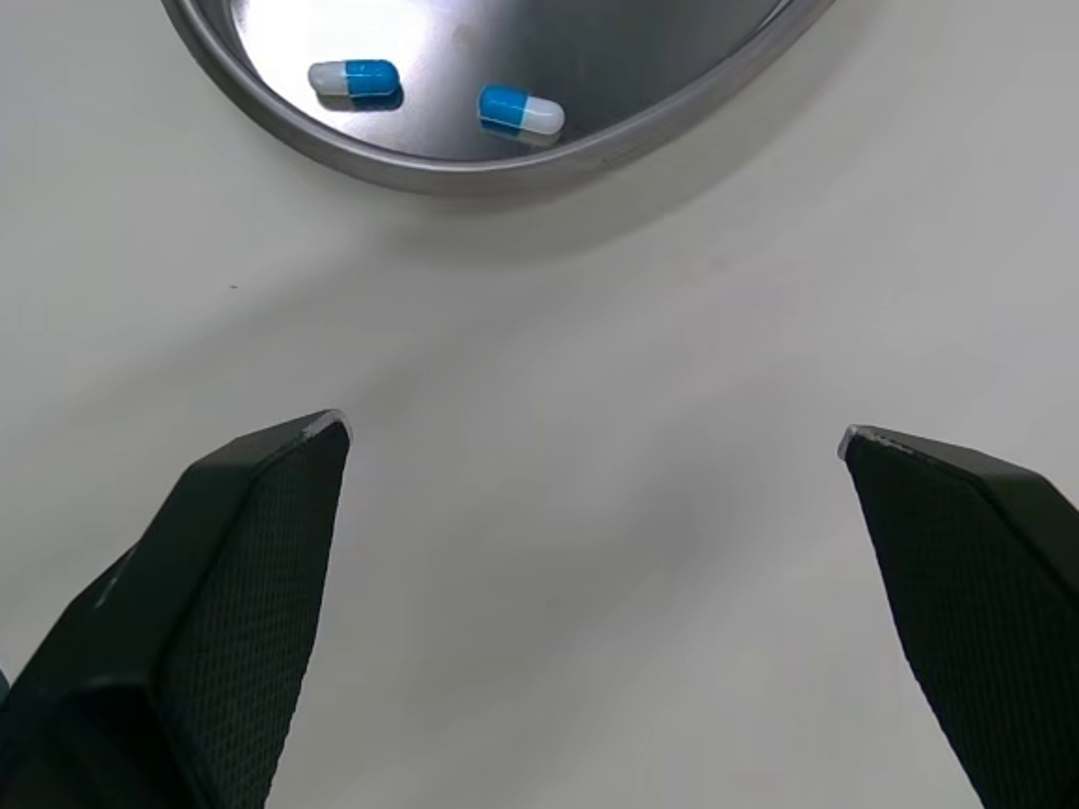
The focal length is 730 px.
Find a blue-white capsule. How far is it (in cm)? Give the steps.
Position in the image: (352, 79)
Endpoints: (309, 79), (399, 79)
Size in the image = 399 - 309 = 90 px
Actual size ≈ 2.0 cm
Depth = focal length · actual size / size in the image = 730 · 2.0 / 90 = 16.2 cm
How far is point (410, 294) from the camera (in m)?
0.160
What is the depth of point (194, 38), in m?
0.143
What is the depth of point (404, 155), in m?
0.148
